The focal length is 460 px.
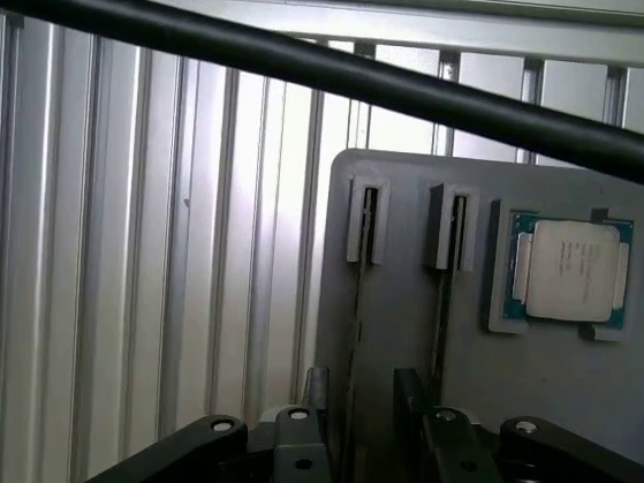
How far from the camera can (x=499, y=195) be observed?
20.3 cm

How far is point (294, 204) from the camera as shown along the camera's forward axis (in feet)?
0.70

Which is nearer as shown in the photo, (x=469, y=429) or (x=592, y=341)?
(x=469, y=429)

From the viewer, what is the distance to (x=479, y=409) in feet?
0.67

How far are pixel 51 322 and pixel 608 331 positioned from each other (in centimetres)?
25.3

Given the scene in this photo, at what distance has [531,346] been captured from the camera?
0.20 m

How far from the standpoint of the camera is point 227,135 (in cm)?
21.3

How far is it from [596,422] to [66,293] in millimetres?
254

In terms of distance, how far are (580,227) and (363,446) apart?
0.443 ft

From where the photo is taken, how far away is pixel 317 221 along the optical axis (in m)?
0.21

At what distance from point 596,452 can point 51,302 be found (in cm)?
22.1

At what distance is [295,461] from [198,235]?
0.14 metres

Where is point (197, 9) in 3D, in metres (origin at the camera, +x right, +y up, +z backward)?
(-0.058, 0.107, -0.212)

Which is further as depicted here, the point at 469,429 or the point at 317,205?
the point at 317,205

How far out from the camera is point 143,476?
81 mm

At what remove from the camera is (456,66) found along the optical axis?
8.38 inches

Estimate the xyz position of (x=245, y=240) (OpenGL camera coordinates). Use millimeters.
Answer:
(-35, 0, -213)

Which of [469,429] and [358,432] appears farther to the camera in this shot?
[358,432]

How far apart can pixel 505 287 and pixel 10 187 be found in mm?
229

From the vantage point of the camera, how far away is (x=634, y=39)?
21.2 cm

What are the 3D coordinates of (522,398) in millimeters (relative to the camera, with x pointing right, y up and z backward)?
(92, -72, -204)
